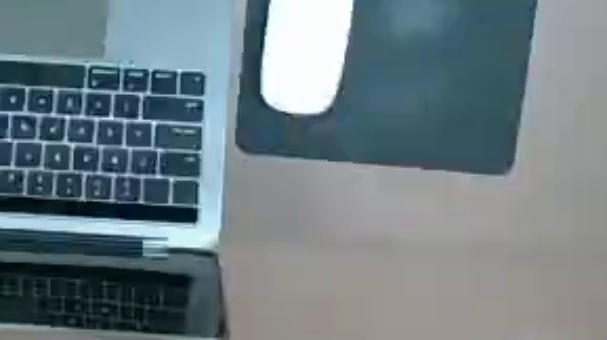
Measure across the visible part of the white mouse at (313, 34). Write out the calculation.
Actual size ≈ 5.7 cm
Endpoints: (265, 28), (346, 38)
Apparent size = √((346 - 265)² + (38 - 28)²) = 82 px
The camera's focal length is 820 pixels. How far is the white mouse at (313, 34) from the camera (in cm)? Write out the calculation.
Depth = focal length × actual size / apparent size = 820 × 5.7 / 82 = 57.0 cm
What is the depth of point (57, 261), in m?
0.48
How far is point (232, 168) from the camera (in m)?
0.61
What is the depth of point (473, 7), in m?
0.58
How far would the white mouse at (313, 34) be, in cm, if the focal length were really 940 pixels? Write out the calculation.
Depth = focal length × actual size / apparent size = 940 × 5.7 / 82 = 65.3 cm
